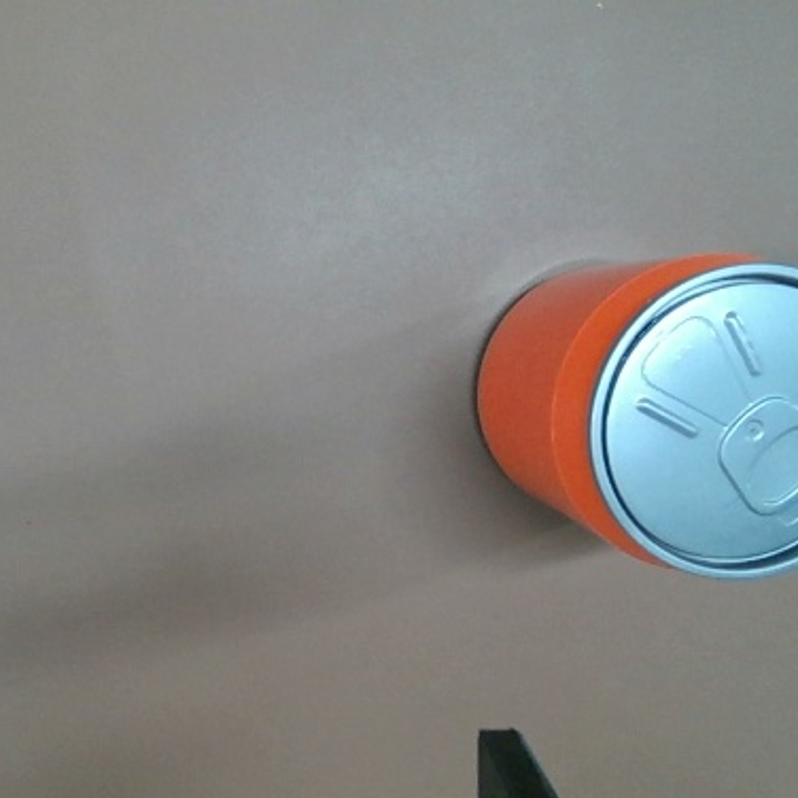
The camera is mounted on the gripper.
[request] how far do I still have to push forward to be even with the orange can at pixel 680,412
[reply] It's 27 centimeters.
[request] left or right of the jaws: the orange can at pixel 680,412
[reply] Going by the photo, right.
